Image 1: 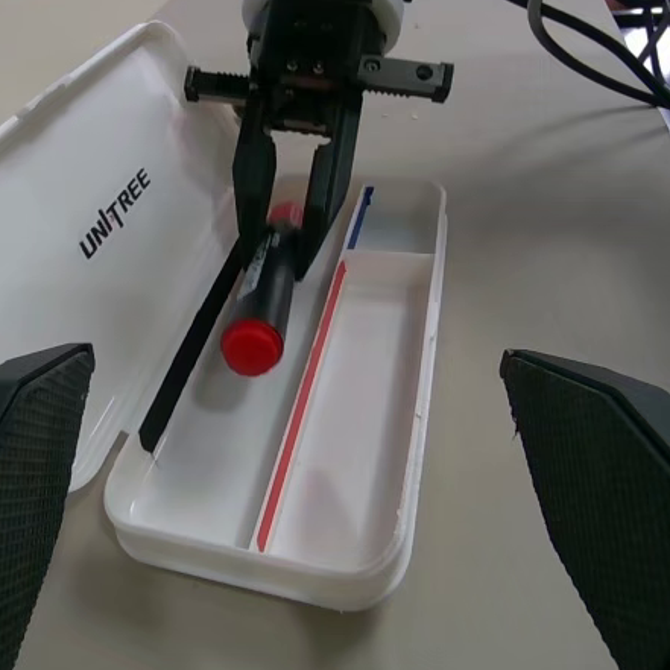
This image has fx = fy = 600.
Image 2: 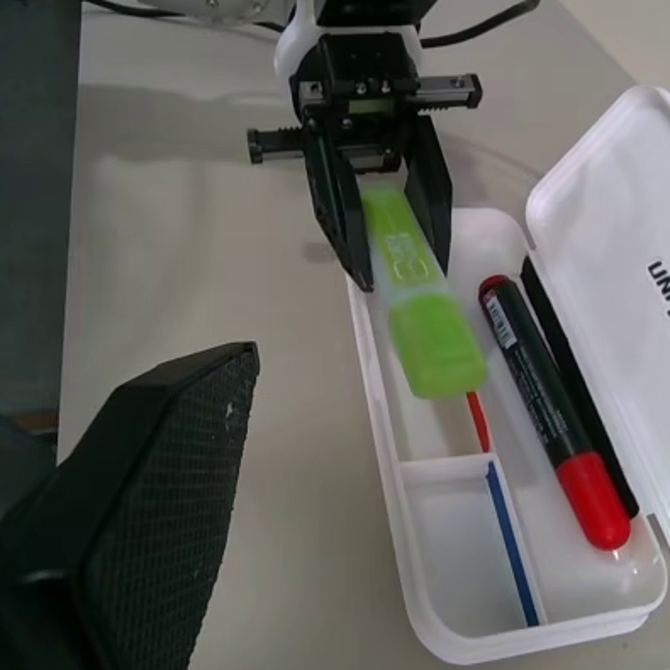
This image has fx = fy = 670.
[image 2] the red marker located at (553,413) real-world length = 128 mm
